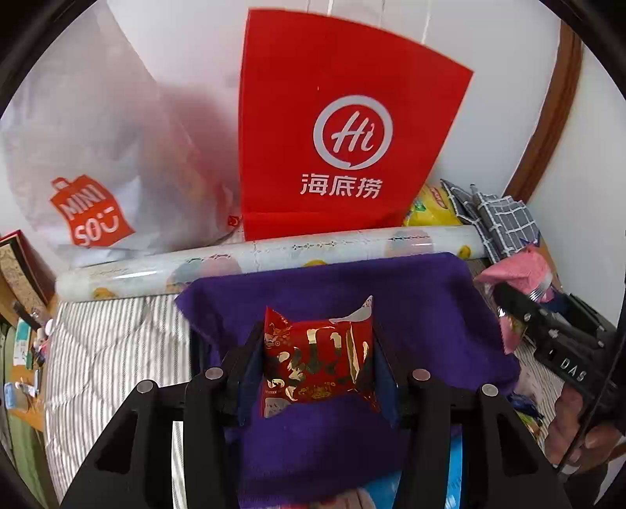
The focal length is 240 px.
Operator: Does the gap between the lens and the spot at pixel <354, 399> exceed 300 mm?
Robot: No.
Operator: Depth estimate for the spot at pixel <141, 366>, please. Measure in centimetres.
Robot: Measured from the camera, the spot at pixel <141, 366> is 18.0 cm away.
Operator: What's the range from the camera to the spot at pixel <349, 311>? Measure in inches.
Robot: The estimated depth of the spot at pixel <349, 311> from the camera is 10.2 in.
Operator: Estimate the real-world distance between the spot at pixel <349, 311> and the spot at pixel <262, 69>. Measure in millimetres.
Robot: The vector from the spot at pixel <349, 311> to the spot at pixel <262, 69> has a length of 253 mm.
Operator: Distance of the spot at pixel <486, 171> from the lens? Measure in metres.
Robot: In camera coordinates, the spot at pixel <486, 171> has a depth of 0.451 m.
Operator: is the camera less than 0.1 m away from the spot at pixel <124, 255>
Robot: No.
